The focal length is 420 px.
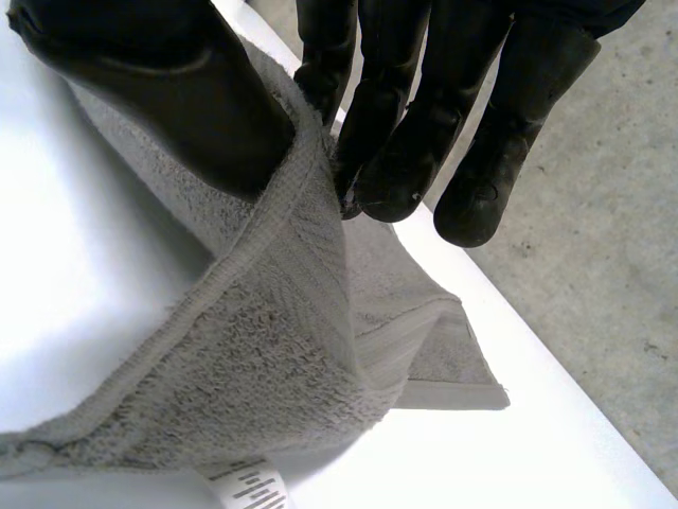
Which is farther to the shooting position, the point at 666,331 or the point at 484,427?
the point at 666,331

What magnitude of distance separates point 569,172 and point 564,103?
9.9 centimetres

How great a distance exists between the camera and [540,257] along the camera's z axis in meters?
0.621

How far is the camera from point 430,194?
0.711 metres

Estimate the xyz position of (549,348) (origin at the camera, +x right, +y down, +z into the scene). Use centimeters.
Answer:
(32.0, 14.5, 61.9)

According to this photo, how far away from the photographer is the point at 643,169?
1.797 feet

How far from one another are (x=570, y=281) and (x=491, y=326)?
15.9cm

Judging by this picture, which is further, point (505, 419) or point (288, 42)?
point (288, 42)

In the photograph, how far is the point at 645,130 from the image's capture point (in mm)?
544

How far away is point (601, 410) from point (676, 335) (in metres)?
0.143

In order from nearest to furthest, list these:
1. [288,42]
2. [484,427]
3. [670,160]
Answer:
[484,427]
[670,160]
[288,42]

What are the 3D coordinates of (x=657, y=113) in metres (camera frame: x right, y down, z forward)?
(0.419, -0.178, 0.537)

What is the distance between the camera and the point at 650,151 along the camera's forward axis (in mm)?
542

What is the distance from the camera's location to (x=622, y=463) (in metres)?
0.507

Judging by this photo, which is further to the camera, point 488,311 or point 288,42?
point 288,42

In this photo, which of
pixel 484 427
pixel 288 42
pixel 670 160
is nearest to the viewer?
pixel 484 427

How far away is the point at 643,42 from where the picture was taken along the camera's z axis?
54.2 cm

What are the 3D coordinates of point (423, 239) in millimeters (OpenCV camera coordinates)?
(126, -17, 600)

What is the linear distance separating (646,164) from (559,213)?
0.119m

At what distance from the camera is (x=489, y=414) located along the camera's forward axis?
15.42 inches

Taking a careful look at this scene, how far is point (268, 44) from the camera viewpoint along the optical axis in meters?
0.772

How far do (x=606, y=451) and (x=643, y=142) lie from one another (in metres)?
0.397

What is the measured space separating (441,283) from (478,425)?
0.199m
